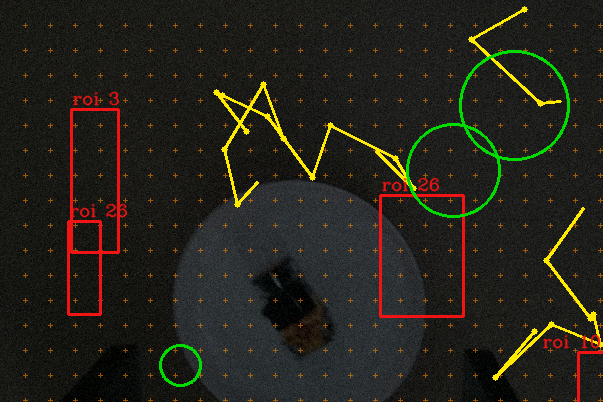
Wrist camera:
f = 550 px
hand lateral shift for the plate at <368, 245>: 0.032 meters to the right.
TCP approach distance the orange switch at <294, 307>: 0.219 meters.
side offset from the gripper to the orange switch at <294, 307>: 0.021 meters to the left.
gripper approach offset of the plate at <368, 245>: 0.238 meters.
